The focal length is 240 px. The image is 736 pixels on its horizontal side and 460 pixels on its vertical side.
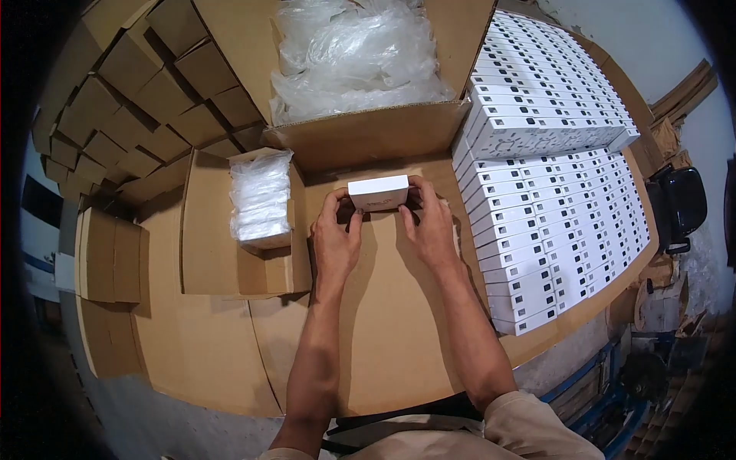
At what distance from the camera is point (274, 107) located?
27.5 centimetres

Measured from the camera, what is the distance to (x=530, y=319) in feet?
0.901

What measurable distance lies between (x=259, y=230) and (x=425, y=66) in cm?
35.6

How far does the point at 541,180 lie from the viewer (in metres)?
0.343

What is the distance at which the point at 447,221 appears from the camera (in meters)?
0.335

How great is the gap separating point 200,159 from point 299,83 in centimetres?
17.4

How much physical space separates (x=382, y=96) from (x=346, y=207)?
188mm

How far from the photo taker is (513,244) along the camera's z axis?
0.309m

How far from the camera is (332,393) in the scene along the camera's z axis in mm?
279

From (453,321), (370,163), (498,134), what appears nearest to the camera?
(498,134)

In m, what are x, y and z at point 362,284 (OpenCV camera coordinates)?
(-0.034, 0.113, 0.369)

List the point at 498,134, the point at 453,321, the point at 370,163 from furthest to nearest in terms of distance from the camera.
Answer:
the point at 370,163 > the point at 453,321 > the point at 498,134

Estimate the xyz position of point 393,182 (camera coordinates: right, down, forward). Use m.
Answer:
(0.013, -0.044, 0.324)

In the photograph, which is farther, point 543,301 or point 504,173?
point 504,173

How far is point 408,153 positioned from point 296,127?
205 mm

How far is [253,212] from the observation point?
0.973 feet

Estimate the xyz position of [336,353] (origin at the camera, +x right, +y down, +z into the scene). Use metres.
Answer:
(-0.072, 0.210, 0.305)

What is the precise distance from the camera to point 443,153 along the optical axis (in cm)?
43.5

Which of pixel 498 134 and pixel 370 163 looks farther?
pixel 370 163

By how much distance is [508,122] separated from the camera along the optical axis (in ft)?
0.884

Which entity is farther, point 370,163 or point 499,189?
point 370,163

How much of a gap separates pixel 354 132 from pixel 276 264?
24.9 centimetres

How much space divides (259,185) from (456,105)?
1.006 ft
